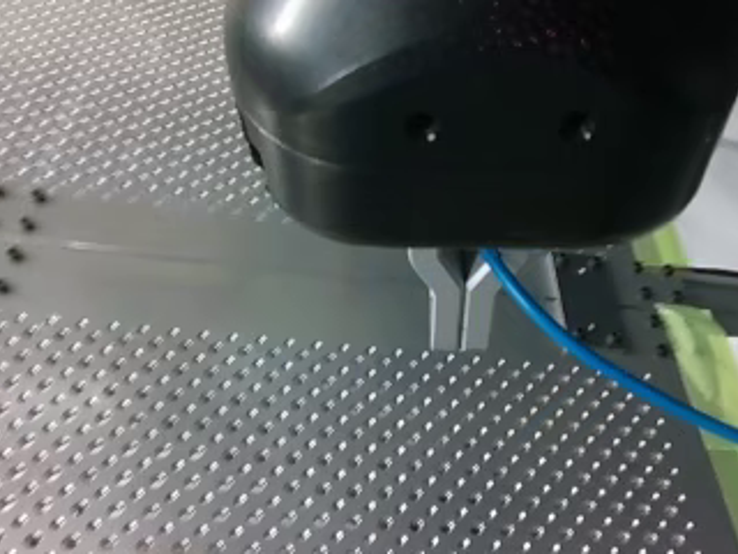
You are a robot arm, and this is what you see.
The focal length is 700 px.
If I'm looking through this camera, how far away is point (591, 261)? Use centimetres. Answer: The camera is 60.5 cm from point (591, 261).
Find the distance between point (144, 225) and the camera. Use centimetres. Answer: 56.0 cm from the camera.
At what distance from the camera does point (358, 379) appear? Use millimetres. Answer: I'd estimate 499 mm.
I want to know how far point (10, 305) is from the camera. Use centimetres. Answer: 49.6 cm or so.
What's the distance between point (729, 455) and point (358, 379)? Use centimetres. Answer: Around 28.2 cm, point to point.
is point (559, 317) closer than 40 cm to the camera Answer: No.
